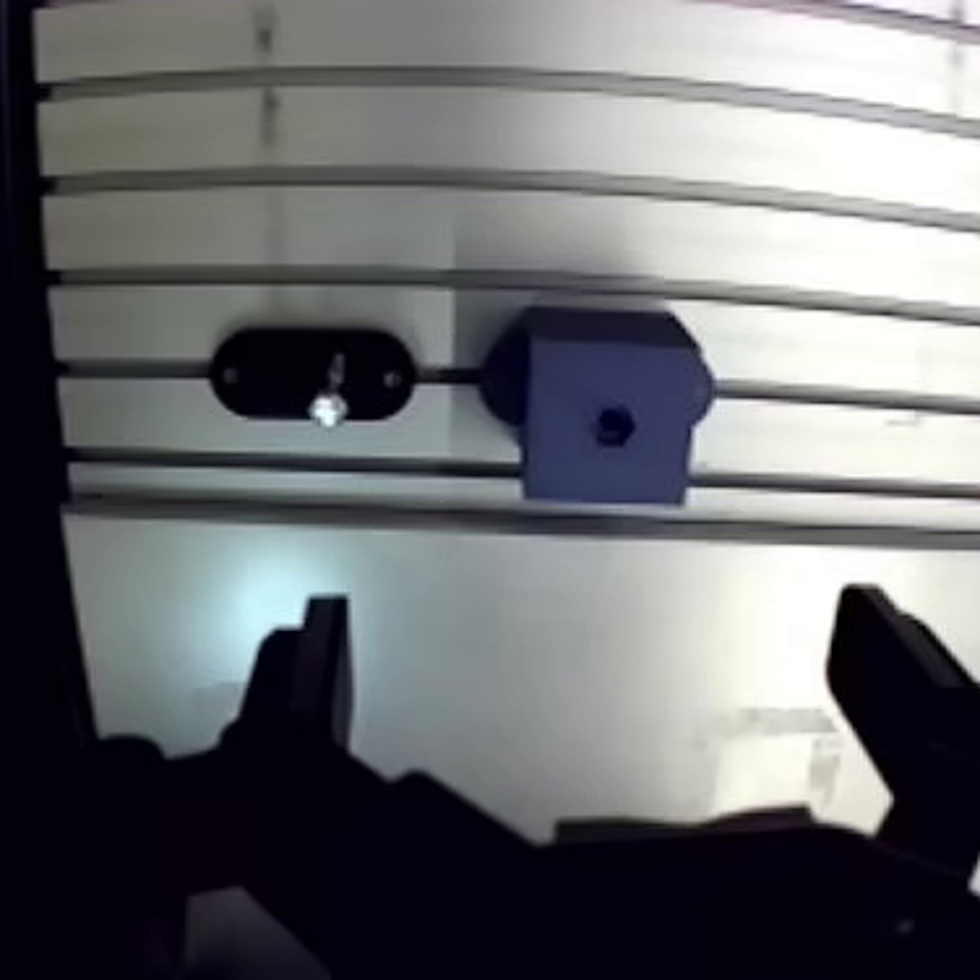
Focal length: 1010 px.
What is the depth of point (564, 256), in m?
0.475
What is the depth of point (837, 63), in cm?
42.3
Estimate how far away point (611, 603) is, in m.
0.537
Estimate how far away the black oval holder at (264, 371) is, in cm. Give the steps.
True size ~ 10.6 cm
Opposite edges: (207, 375), (418, 375)
Size in the image = 418 - 207 = 211 px
Depth = focal length * true size / size in the image = 1010 * 10.6 / 211 = 50.7 cm
